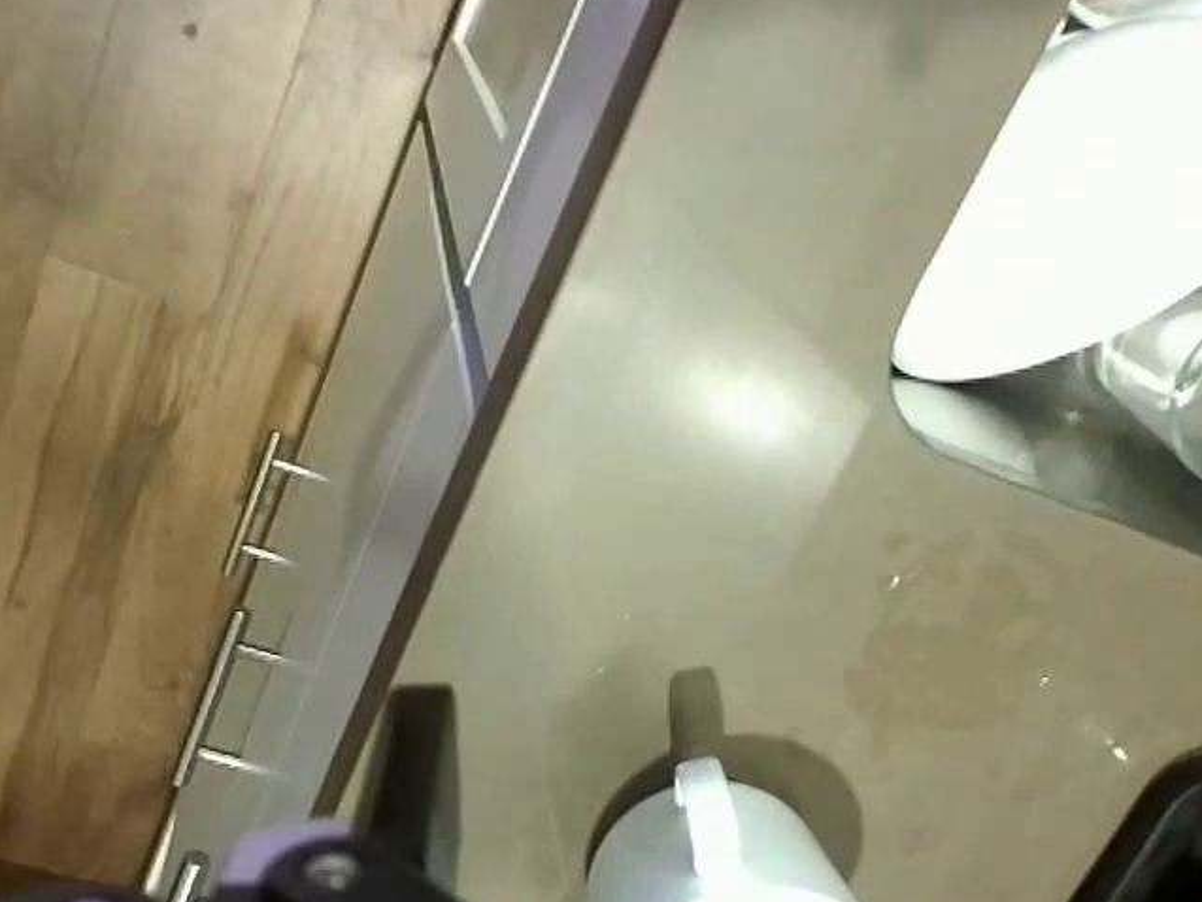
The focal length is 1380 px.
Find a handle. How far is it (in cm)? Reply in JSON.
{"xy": [701, 787], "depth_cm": 39.1}
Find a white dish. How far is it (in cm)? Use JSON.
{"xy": [1163, 150], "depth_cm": 46.7}
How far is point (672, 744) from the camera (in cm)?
44.5
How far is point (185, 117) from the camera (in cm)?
119.7
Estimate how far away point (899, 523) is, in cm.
41.8
